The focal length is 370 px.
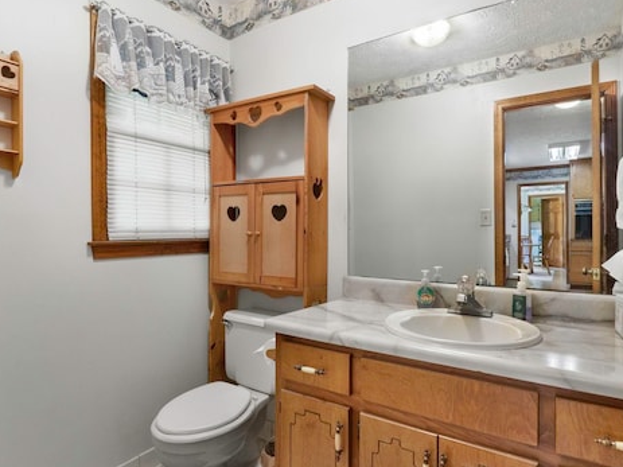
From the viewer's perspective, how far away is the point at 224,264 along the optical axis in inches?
81.6

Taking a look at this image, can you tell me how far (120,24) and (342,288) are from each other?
156 cm

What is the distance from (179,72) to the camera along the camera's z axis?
76.8 inches

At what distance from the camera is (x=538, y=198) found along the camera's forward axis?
1.40 metres

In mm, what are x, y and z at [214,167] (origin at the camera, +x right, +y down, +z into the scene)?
(-543, -374, 2173)

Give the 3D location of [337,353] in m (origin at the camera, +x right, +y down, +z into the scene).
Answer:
(0.09, 0.39, 1.22)

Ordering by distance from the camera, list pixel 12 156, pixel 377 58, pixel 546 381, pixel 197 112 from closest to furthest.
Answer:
pixel 546 381 < pixel 12 156 < pixel 377 58 < pixel 197 112

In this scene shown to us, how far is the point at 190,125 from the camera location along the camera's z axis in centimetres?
210

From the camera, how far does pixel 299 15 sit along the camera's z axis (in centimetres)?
200

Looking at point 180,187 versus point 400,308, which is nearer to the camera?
point 400,308

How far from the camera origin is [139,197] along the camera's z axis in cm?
190

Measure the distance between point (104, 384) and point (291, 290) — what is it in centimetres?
94

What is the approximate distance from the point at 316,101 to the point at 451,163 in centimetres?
72

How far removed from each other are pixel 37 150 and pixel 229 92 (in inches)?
42.0

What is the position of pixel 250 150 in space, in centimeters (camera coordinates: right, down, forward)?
(-35, -49, 224)

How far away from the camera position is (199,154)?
7.06 ft

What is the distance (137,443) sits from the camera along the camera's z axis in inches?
73.7

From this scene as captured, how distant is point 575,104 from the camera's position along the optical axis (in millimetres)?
1313

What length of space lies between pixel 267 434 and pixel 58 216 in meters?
1.45

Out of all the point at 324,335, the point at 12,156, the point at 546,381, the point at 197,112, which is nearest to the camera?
the point at 546,381

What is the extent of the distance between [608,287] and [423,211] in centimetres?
74

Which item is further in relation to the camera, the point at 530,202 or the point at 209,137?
the point at 209,137

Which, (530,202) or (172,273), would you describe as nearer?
(530,202)
